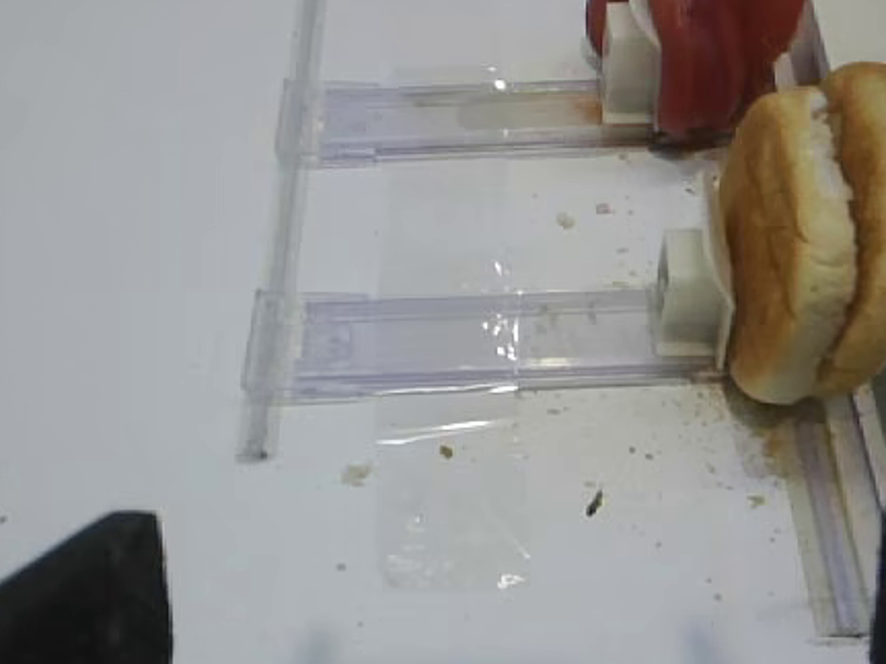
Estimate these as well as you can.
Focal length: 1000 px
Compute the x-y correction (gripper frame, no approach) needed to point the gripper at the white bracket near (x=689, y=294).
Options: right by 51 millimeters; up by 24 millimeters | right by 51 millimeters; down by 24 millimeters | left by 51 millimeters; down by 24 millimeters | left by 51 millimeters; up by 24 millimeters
right by 51 millimeters; down by 24 millimeters
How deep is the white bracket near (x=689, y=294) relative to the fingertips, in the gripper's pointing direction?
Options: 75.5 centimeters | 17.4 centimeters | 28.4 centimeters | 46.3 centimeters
17.4 centimeters
